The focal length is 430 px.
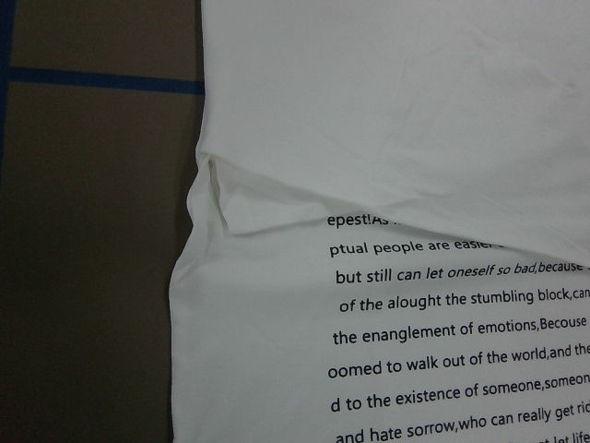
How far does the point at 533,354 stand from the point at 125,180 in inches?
12.95

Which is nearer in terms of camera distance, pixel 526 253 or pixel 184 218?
pixel 184 218

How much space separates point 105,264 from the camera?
0.277m

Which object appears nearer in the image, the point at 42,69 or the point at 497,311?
the point at 42,69

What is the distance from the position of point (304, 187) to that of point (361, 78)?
0.100 metres

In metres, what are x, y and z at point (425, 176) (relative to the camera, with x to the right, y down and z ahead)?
(0.101, -0.037, 0.332)

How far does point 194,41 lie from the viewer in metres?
0.309

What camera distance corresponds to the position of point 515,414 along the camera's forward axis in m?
0.322

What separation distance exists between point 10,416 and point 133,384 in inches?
2.79

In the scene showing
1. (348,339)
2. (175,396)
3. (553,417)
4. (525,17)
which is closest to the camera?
(175,396)

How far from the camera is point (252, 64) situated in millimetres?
315

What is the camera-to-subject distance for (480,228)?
0.336 metres

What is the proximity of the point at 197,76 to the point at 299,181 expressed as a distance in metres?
0.104

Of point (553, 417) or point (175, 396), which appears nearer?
point (175, 396)

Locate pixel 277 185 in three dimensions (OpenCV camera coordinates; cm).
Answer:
(-1.2, -2.8, 30.6)

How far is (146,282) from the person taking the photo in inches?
11.07

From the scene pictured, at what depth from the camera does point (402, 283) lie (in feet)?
1.035

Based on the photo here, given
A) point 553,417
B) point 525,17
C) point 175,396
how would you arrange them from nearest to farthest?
point 175,396 < point 553,417 < point 525,17

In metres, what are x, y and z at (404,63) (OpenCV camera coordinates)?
(0.087, -0.128, 0.342)

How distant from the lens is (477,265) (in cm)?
33.0

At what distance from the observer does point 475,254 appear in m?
0.331

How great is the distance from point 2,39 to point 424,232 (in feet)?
1.053

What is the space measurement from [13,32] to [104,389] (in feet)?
0.788
